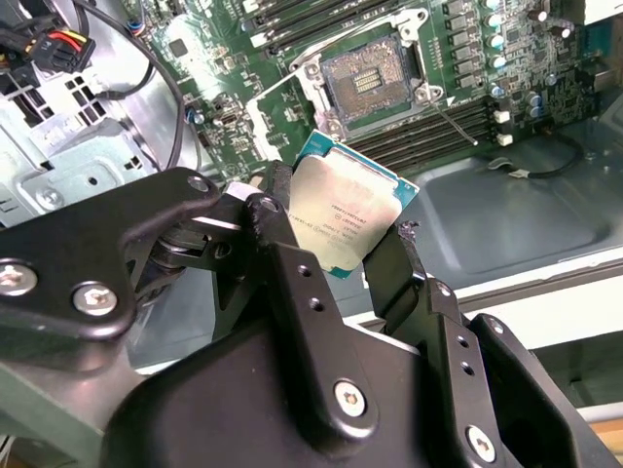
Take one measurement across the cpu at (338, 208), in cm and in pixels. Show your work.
Real size ≈ 4.1 cm
Endpoints: (291, 180), (382, 235)
Apparent size = √((382 - 291)² + (235 - 180)²) = 106 px
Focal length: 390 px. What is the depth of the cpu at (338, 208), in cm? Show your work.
Distance = focal length × real size / apparent size = 390 × 4.1 / 106 = 15.1 cm
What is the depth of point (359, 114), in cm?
30.3
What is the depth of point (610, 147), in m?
0.249
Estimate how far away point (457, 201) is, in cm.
29.4
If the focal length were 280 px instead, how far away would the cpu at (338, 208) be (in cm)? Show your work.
Distance = focal length × real size / apparent size = 280 × 4.1 / 106 = 10.8 cm
